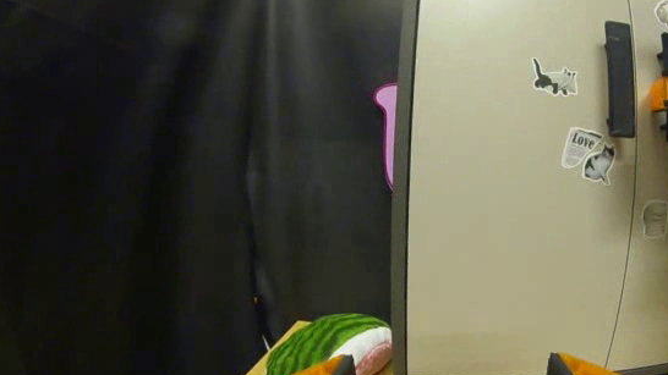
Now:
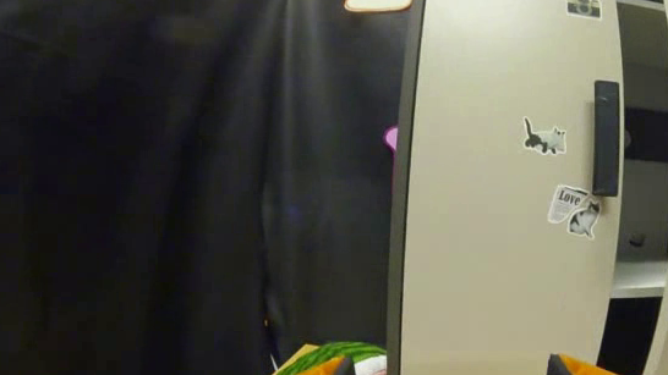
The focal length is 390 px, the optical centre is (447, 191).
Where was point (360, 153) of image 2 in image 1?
[347, 115]
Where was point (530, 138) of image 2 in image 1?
[540, 79]
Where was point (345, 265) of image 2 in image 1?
[336, 235]
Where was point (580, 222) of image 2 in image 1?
[595, 167]
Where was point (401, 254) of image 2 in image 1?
[405, 207]
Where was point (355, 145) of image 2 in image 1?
[342, 108]
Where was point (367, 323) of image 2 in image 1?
[362, 292]
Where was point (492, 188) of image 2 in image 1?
[501, 133]
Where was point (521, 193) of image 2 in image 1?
[532, 137]
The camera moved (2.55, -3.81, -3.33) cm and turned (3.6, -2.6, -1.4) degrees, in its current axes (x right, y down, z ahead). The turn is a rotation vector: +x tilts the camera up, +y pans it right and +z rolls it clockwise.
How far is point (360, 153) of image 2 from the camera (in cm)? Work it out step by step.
In image 1: (347, 115)
Lens distortion: too large to triangulate
Depth ~ 85.0 cm
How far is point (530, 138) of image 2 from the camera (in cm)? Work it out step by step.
In image 1: (540, 79)
Lens distortion: too large to triangulate
Depth ~ 42.8 cm
